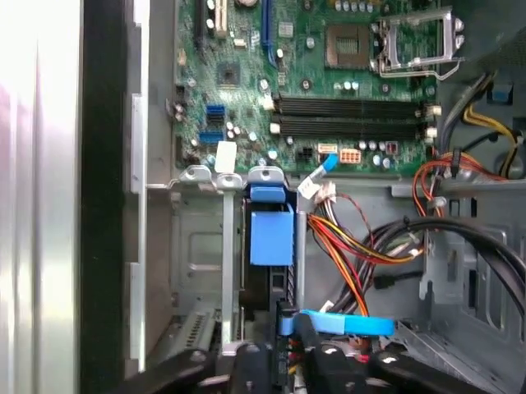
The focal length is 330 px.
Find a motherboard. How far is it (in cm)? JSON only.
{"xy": [282, 78], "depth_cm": 30.2}
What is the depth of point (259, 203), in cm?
16.2
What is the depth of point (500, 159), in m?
0.322
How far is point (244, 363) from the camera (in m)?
0.101
